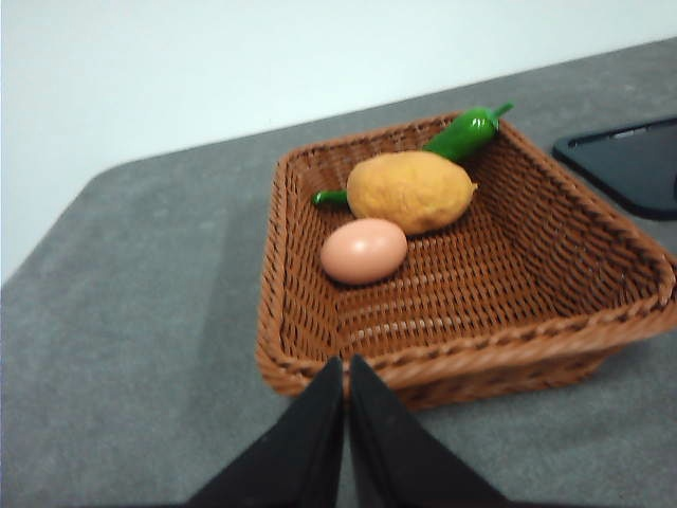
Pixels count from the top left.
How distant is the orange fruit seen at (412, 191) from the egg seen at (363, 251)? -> 6.1 cm
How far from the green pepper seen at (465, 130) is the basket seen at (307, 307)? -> 20.1 cm
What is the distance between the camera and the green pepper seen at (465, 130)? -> 38.0 cm
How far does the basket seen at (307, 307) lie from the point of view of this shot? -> 27.9 cm
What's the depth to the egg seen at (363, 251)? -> 30.8 cm
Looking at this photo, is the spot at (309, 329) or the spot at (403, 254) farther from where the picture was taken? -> the spot at (403, 254)
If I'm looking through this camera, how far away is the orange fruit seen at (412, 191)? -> 33.5 cm
